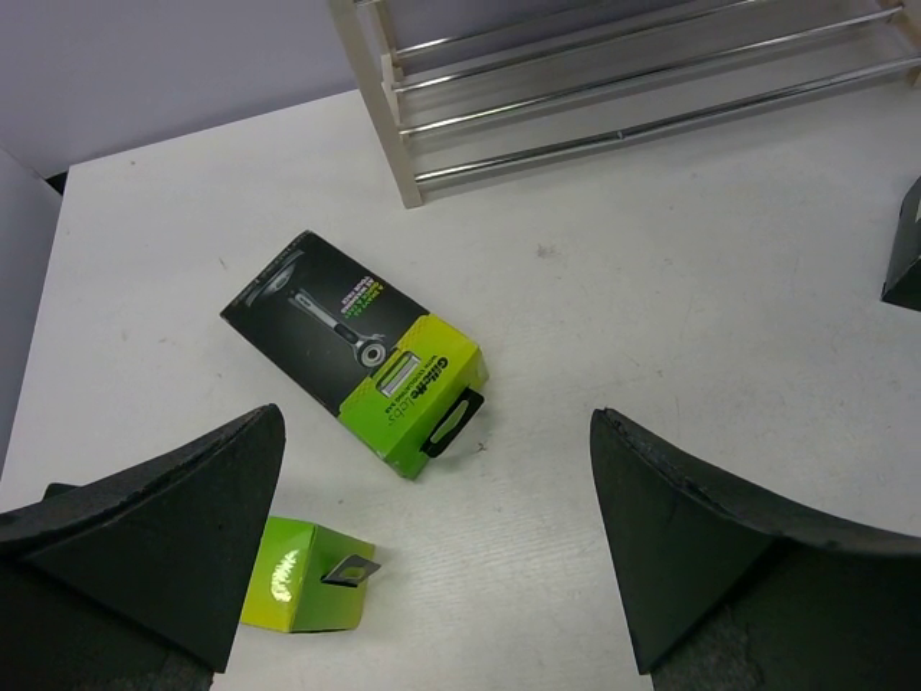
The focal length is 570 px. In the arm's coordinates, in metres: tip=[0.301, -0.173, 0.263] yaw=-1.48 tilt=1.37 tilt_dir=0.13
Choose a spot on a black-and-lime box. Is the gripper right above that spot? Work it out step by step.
Black-and-lime box: at (400, 377)
Going straight down, the gripper lands at: (515, 554)
Offset right in the picture ≈ -0.068 m
Offset up in the picture ≈ 0.106 m
Picture right, in the arm's axes = (cos(yaw), sin(yaw)) = (cos(-1.48), sin(-1.48)) = (0.091, -0.996)
Picture up, in the arm's axes = (-sin(yaw), cos(yaw)) = (0.996, 0.091)
Move = offset right · picture right + offset up · picture up = -0.068 · (0.091, -0.996) + 0.106 · (0.996, 0.091) = (0.099, 0.077) m
Goal = tip + move = (0.301, -0.173) + (0.099, 0.077) = (0.400, -0.096) m
Distance to move = √(0.099² + 0.077²) = 0.125 m
Lined up (within 0.02 m)? 0.125 ≥ 0.02, so no
